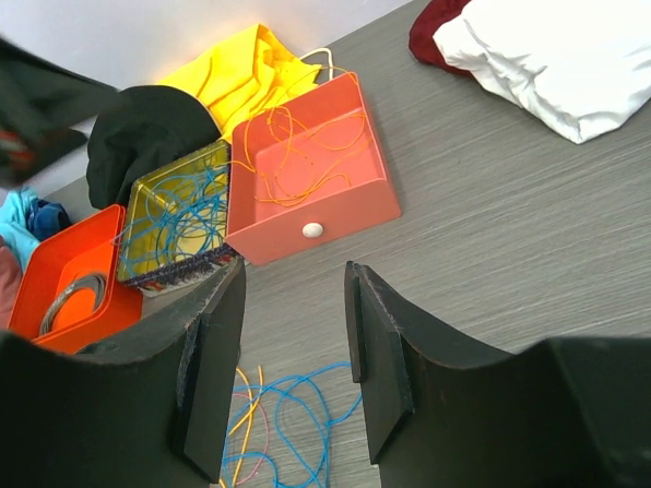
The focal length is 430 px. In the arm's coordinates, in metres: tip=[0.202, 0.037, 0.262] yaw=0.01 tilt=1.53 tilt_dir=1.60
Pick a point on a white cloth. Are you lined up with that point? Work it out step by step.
White cloth: pixel (557, 43)
Going straight down, the gripper lands at: (452, 424)
Gap right in the picture: about 0.167 m
Gap up in the picture: about 0.275 m
Picture right, in the arm's axes = (cos(yaw), sin(yaw)) = (cos(0.01), sin(0.01)) = (1.000, 0.010)
Picture up, in the arm's axes = (-sin(yaw), cos(yaw)) = (-0.010, 1.000)
Move = gap right * picture right + gap up * picture up = 0.167 * (1.000, 0.010) + 0.275 * (-0.010, 1.000) = (0.164, 0.277) m
Target = tip + move = (0.202, 0.037) + (0.164, 0.277) = (0.366, 0.314) m
Length of the move = sqrt(0.164^2 + 0.277^2) = 0.322 m
Lined up (within 0.02 m)? 0.322 >= 0.02, so no
